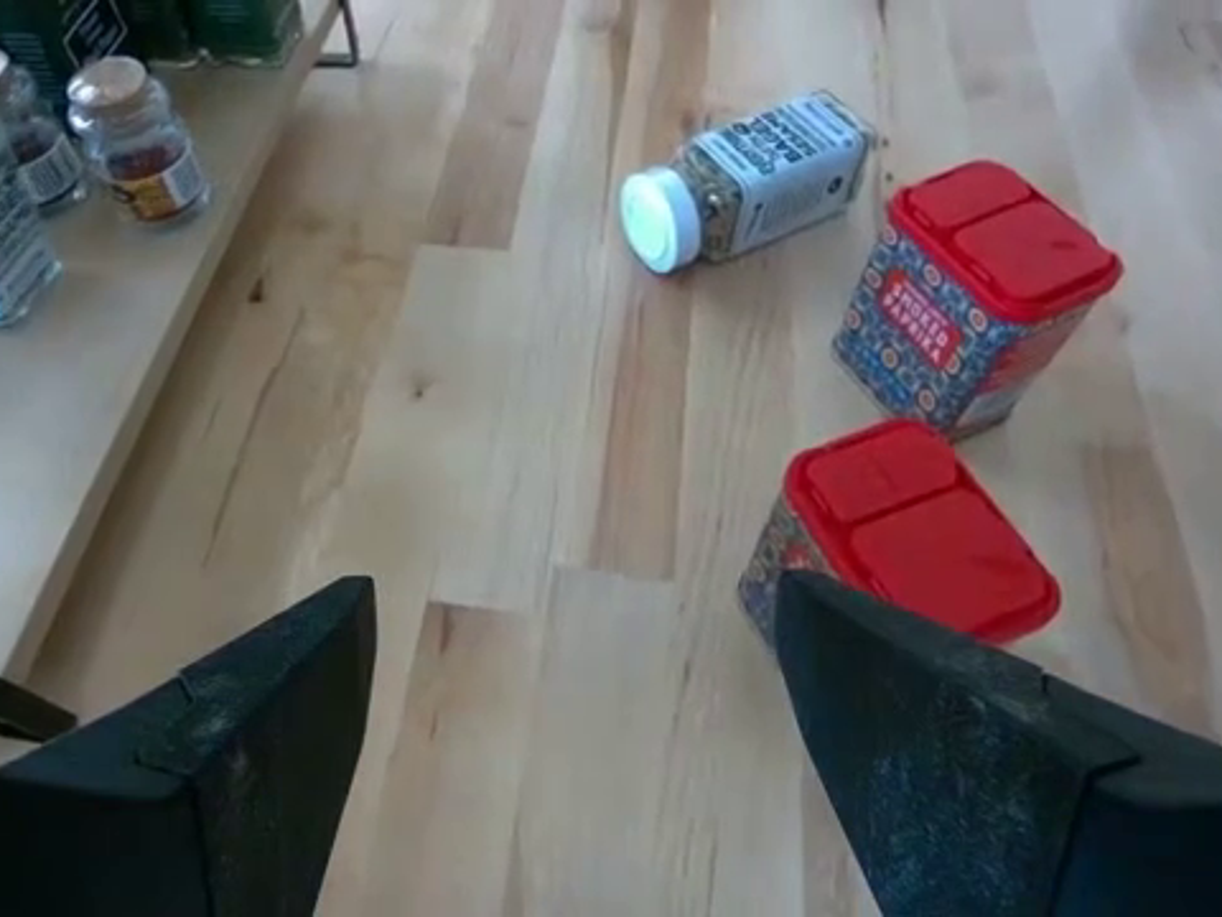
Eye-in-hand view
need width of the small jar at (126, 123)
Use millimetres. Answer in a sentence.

The real-world width of the small jar at (126, 123) is close to 39 millimetres.

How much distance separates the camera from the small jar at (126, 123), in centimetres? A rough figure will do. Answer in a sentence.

The distance between the lens and the small jar at (126, 123) is 31 centimetres.

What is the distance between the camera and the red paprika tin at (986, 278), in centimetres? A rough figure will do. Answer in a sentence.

The camera sees the red paprika tin at (986, 278) at a depth of 26 centimetres.

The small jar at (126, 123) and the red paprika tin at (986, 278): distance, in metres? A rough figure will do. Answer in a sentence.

The segment joining the small jar at (126, 123) and the red paprika tin at (986, 278) has a length of 0.31 metres.

